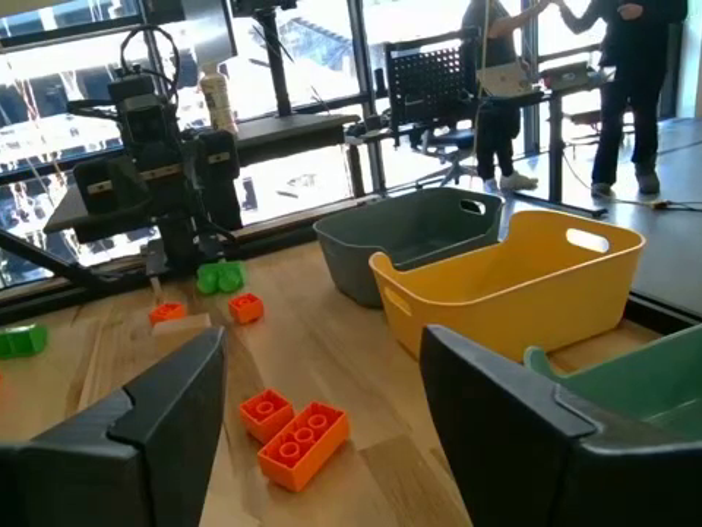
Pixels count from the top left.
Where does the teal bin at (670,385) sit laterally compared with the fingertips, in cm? Right 24.1 cm.
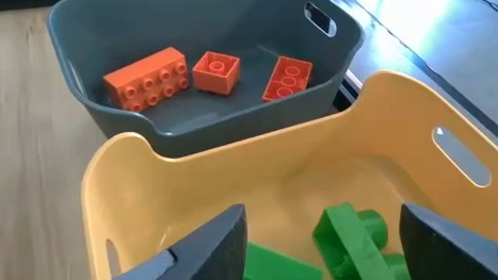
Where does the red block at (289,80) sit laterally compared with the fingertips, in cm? Left 1.5 cm.
